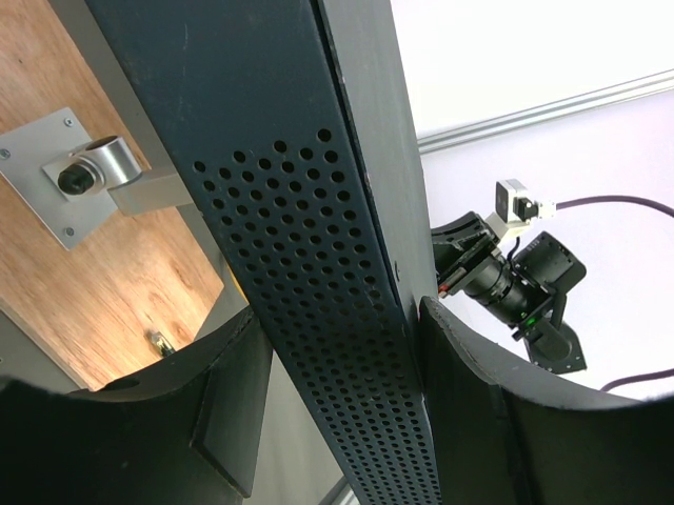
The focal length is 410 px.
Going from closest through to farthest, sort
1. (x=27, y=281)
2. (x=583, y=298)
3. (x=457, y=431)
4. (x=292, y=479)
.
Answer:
(x=457, y=431) < (x=27, y=281) < (x=292, y=479) < (x=583, y=298)

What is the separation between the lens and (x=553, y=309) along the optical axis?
1.650 ft

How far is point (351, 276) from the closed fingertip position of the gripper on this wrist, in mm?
40

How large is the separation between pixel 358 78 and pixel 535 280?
46.4 centimetres

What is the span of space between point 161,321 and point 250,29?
42.3 cm

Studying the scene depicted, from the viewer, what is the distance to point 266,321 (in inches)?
4.85

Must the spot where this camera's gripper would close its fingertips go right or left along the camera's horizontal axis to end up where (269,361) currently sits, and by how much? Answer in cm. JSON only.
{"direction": "left", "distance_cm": 2.5}

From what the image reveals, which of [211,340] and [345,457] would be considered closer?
[211,340]

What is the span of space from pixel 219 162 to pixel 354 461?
131 millimetres

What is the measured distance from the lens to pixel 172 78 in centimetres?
8.4

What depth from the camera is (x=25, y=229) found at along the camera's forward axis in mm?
326

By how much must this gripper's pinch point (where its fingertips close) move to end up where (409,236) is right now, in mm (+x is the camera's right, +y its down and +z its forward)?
(25, -26, 11)

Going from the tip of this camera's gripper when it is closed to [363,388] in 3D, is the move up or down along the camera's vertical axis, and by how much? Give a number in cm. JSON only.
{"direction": "down", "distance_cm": 2.6}

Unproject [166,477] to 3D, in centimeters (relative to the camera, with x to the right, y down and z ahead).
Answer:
(-2.9, 3.7, 6.6)

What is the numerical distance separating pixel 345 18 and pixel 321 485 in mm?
808

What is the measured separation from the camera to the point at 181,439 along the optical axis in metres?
0.068

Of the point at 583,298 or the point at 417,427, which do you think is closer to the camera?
the point at 417,427

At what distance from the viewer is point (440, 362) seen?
4.29 inches

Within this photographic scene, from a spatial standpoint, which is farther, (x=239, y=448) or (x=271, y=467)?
(x=271, y=467)

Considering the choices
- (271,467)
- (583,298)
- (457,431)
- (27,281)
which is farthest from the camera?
(583,298)

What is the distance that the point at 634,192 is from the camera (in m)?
0.858

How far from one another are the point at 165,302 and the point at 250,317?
0.373m

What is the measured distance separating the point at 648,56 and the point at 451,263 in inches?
29.34

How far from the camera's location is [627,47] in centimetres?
82.8

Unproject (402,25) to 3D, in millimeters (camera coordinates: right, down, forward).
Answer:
(121, -456, 818)

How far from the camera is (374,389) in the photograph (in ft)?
0.451

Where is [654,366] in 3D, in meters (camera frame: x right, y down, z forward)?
(0.621, 0.226, 0.809)
